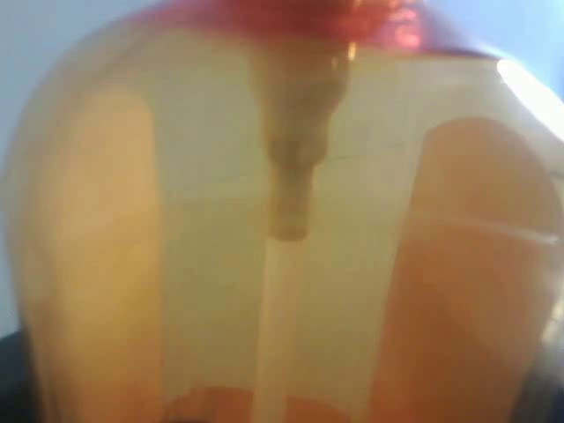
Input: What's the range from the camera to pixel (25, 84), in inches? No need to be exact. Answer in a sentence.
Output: The distance between the lens and pixel (25, 84) is 14 inches.
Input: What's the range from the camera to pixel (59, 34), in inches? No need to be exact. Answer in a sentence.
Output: The distance between the lens and pixel (59, 34) is 14 inches.
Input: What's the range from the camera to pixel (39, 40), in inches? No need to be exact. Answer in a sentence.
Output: The distance between the lens and pixel (39, 40) is 14 inches.
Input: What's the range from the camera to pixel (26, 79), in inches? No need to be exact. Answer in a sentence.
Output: The distance between the lens and pixel (26, 79) is 14 inches.
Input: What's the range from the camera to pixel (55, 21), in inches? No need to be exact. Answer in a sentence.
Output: The distance between the lens and pixel (55, 21) is 14 inches.
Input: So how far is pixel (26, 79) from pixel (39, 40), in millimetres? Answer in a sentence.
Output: A string stretched from pixel (26, 79) to pixel (39, 40) would measure 34 millimetres.
